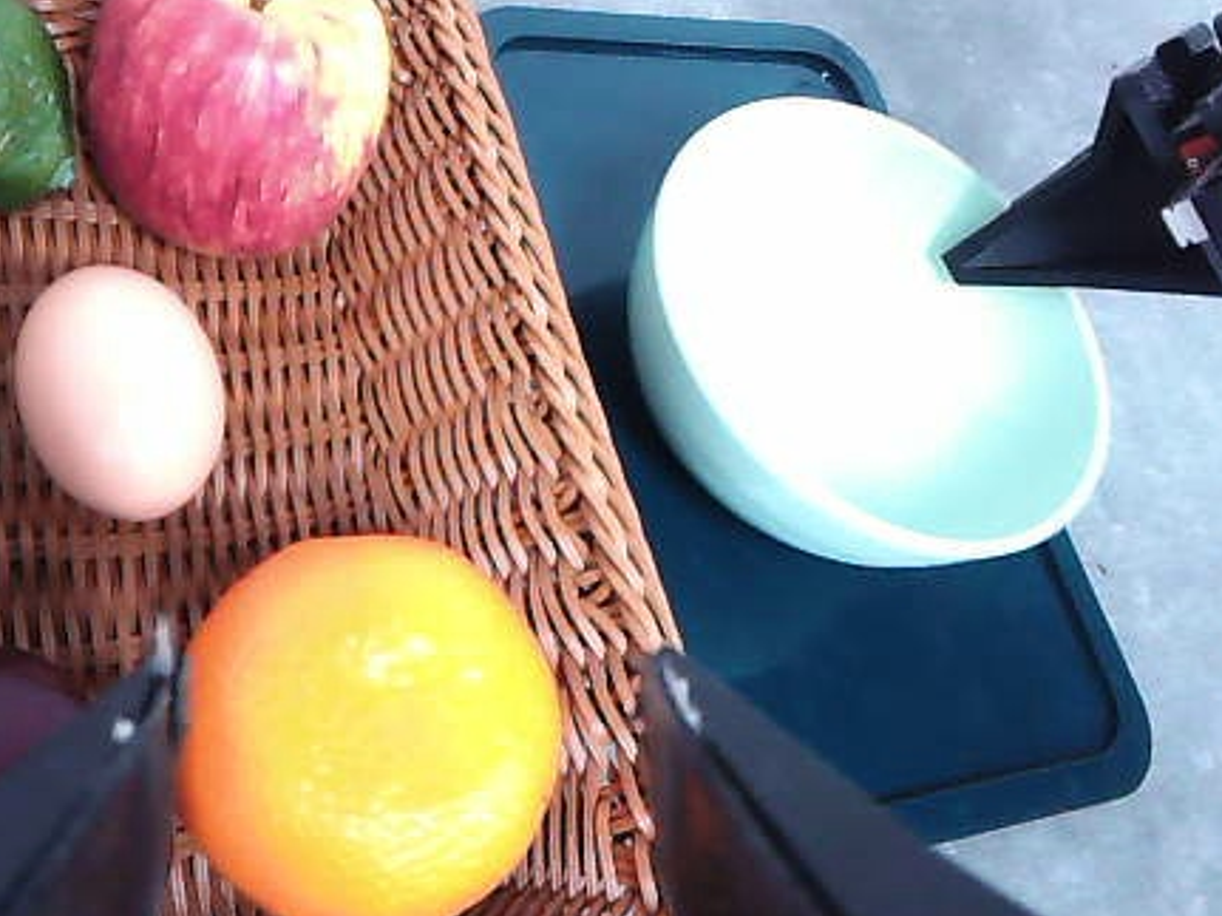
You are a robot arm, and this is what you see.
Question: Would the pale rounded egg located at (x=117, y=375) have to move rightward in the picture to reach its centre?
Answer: yes

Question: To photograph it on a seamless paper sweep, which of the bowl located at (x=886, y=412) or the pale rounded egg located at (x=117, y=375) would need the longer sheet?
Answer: the bowl

